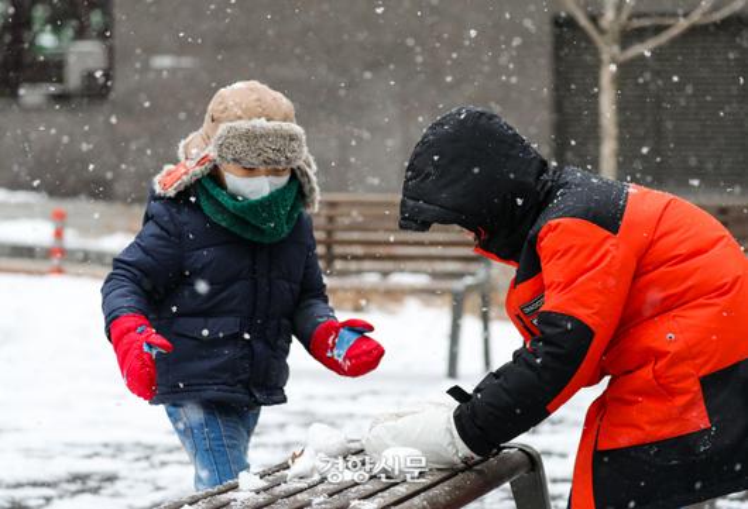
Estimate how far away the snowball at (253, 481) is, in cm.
550.0
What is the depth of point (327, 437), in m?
6.109
